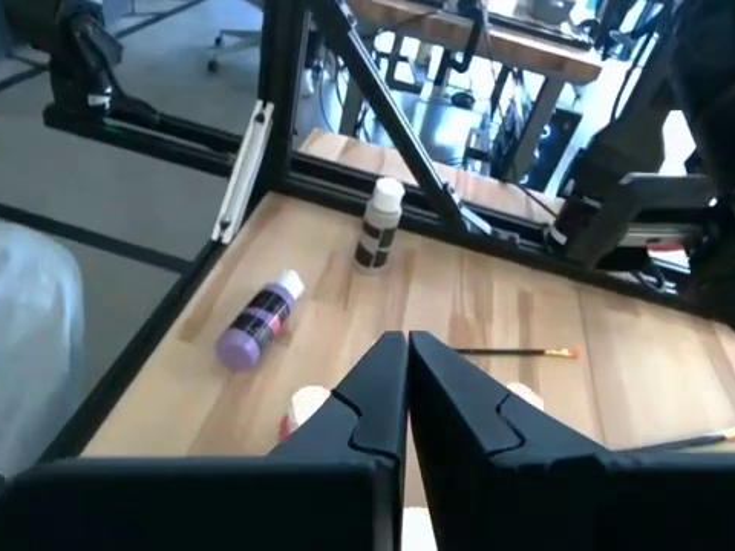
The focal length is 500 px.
Query: Can you estimate how wide the purple bottle actually is?
a: 3 cm b: 6 cm
Result: a: 3 cm
